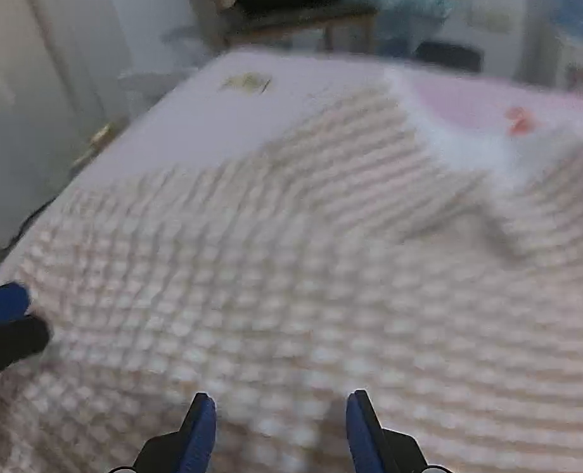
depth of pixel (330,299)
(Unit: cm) 15.9 cm.
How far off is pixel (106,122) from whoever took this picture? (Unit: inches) 54.2 in.
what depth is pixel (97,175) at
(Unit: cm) 31.4 cm.
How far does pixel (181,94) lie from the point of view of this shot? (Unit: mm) 434 mm.
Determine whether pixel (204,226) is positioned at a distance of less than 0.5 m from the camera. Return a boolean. True
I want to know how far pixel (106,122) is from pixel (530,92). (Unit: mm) 1437 mm.
